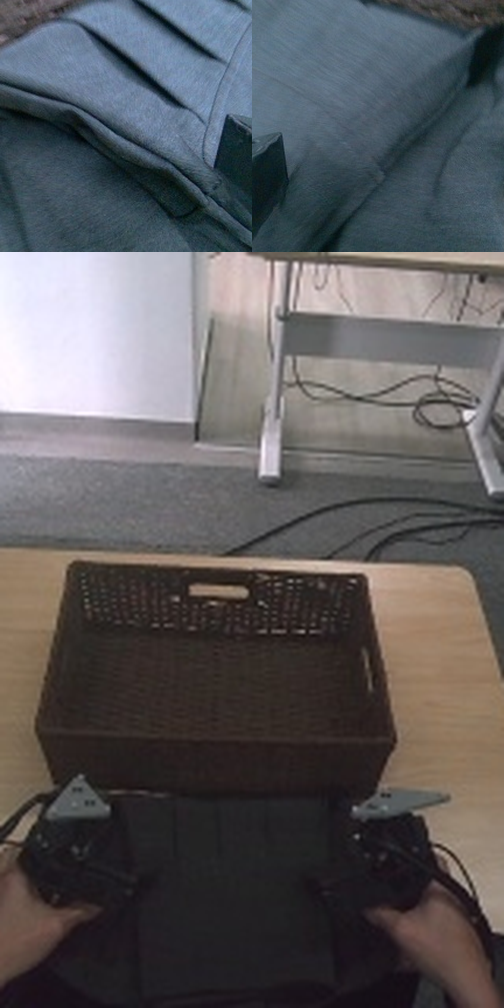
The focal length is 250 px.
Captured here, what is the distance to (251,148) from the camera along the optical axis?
0.084 meters

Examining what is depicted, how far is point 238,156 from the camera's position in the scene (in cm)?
8.9

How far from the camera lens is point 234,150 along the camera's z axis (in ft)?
0.294

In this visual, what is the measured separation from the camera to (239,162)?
8.8 cm
